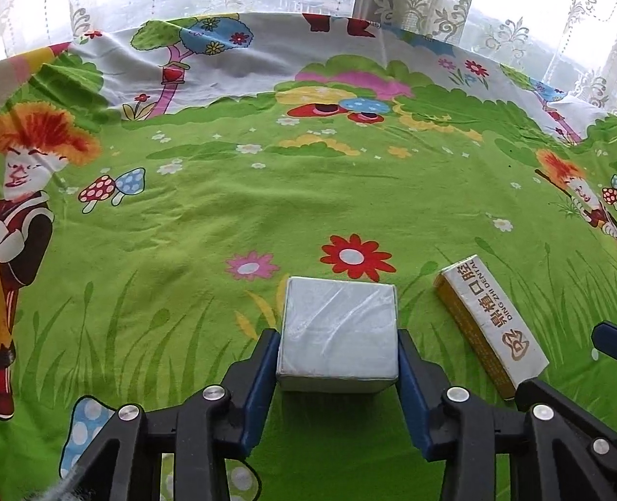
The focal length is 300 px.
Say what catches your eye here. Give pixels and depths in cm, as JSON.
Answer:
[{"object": "silver-grey wrapped cube box", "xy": [337, 335], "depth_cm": 10.0}, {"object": "green cartoon tablecloth", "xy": [290, 193], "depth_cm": 19.2}]

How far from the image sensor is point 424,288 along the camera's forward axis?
155mm

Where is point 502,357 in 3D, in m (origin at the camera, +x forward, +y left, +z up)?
(0.115, -0.092, -0.052)

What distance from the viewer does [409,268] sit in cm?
16.2

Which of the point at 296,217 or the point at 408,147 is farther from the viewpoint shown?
the point at 408,147

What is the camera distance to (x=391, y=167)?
0.724 ft

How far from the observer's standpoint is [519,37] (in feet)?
1.08

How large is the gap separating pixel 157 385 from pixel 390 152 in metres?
0.23

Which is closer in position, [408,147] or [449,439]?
[449,439]

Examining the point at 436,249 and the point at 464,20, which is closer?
the point at 436,249

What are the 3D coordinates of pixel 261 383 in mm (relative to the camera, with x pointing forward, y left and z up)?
(83, 15, -40)

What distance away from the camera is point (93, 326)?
0.414ft

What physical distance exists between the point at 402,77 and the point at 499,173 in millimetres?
196

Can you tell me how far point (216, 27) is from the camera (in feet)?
1.01

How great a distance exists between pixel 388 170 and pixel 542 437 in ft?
0.67

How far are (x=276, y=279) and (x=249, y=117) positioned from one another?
0.570 ft

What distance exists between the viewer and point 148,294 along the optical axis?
0.463 ft

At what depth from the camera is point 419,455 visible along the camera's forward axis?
10.3 cm
